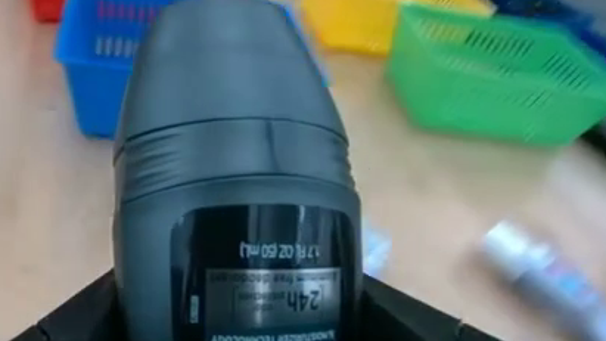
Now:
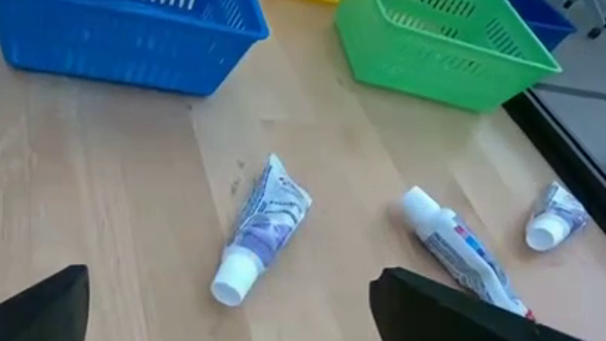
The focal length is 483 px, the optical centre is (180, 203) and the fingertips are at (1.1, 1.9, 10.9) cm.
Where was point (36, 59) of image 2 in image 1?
[104, 126]
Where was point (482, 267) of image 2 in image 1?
[583, 307]
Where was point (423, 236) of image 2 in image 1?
[512, 278]
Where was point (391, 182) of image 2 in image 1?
[469, 224]
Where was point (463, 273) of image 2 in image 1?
[562, 314]
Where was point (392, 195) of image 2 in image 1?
[472, 238]
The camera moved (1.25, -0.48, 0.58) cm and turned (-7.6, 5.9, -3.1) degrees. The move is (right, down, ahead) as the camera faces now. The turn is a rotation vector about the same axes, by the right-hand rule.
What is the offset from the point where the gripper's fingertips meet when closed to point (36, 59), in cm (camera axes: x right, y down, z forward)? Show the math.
Match in image 1: (104, 126)
Lens distortion: small, but there's too little parallax to triangulate reliably
Depth by eye ~ 26.8 cm
Right of the camera = (x - centre x) * depth / focal length = (36 - 180) * 26.8 / 483 = -8.0 cm
Down from the camera = (y - centre y) * depth / focal length = (59 - 203) * 26.8 / 483 = -8.0 cm
Offset = (right, down, depth) - fingertips = (-8.0, -8.0, 26.8) - (1.1, 1.9, 10.9) = (-9.1, -9.9, 15.9) cm
Between the fingers? no
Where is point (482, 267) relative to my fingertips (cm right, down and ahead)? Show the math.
Match in image 1: (583, 307)
Lens distortion: small, but there's too little parallax to triangulate reliably
Depth by eye ~ 25.1 cm
Right of the camera = (x - centre x) * depth / focal length = (482 - 180) * 25.1 / 483 = 15.7 cm
Down from the camera = (y - centre y) * depth / focal length = (267 - 203) * 25.1 / 483 = 3.3 cm
Offset = (right, down, depth) - fingertips = (15.7, 3.3, 25.1) - (1.1, 1.9, 10.9) = (14.6, 1.4, 14.2) cm
Between the fingers? no
